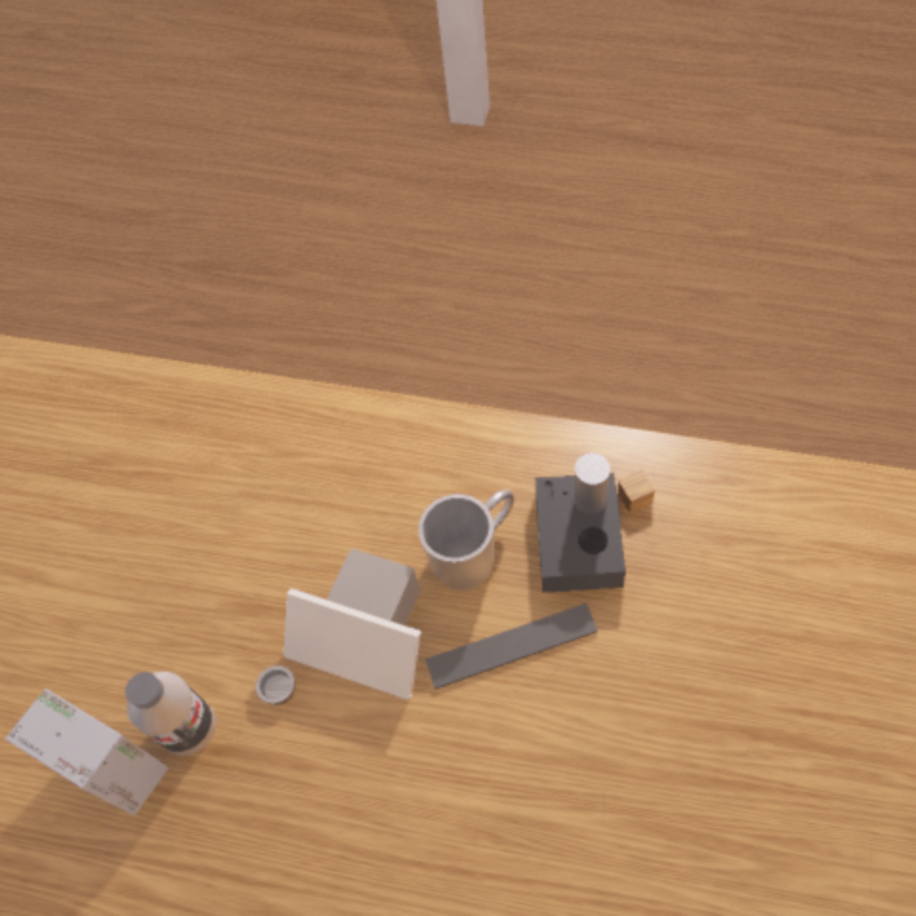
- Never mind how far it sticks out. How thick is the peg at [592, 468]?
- ~1.4 inches
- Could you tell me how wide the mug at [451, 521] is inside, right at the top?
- ~2.7 inches
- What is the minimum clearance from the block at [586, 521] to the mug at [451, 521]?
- ~0.9 inches
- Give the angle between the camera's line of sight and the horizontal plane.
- ~60°
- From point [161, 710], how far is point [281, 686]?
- ~5.5 inches
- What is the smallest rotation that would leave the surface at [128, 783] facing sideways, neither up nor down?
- ~0°
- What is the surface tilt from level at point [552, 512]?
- ~0°
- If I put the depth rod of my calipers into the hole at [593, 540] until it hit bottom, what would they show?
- ~1.0 inches
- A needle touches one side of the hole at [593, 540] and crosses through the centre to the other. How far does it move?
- ~1.3 inches
